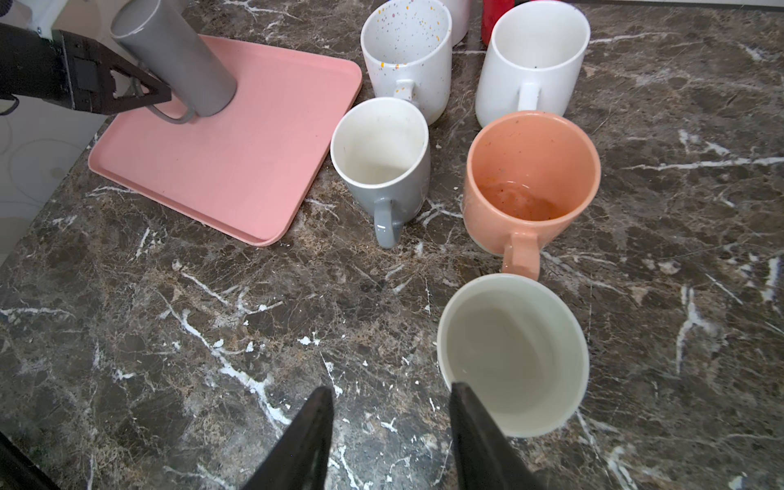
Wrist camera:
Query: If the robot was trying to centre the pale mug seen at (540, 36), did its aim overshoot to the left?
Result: yes
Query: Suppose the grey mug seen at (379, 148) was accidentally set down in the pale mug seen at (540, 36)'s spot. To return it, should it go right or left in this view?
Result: left
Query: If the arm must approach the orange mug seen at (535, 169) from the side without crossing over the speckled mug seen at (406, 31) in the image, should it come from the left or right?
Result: right
